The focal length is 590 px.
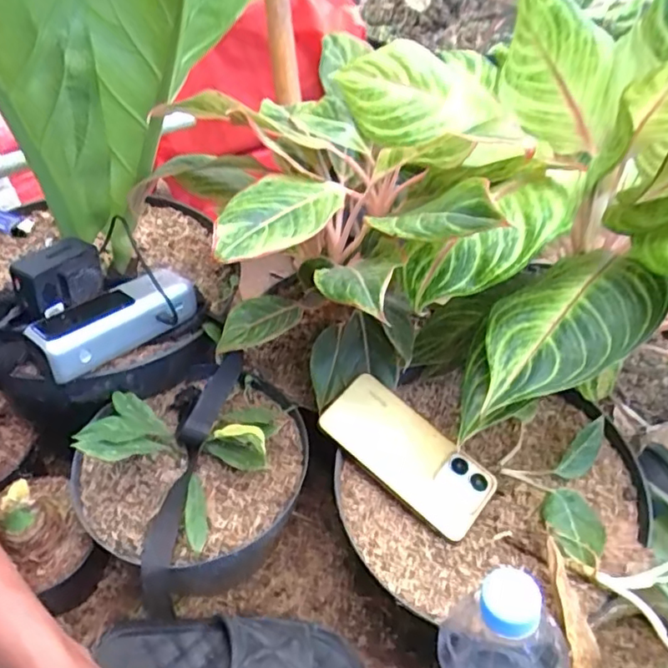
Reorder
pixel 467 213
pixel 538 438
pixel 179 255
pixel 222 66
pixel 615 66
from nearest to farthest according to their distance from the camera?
pixel 467 213
pixel 615 66
pixel 538 438
pixel 179 255
pixel 222 66

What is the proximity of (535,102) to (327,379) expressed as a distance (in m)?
0.323

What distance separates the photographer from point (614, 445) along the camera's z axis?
1.828 feet

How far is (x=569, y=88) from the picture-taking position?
1.664 ft

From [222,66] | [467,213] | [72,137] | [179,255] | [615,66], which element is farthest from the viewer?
[222,66]

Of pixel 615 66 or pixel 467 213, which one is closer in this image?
pixel 467 213

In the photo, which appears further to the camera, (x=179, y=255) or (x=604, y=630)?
(x=179, y=255)

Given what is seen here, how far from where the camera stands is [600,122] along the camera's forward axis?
1.649 ft

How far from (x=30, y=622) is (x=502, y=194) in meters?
0.447

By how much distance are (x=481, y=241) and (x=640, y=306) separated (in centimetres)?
13.6

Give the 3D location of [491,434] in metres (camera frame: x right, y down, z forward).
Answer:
(0.154, 0.099, 0.575)

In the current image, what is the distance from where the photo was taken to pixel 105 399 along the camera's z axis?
58.5cm

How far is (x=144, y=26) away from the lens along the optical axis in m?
0.481

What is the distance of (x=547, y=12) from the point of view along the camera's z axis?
0.471 meters

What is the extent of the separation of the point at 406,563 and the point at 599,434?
0.693ft

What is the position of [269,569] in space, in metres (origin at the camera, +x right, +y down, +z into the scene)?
(-0.071, 0.259, 0.643)

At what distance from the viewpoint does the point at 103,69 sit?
50.0 cm

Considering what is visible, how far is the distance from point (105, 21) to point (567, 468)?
1.809ft

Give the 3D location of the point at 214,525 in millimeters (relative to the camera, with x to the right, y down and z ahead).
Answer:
(-109, 174, 531)

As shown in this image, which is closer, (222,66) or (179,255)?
(179,255)

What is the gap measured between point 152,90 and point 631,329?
44.0 cm

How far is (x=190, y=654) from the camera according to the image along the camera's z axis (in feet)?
1.860

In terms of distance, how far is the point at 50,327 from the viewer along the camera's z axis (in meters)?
0.536
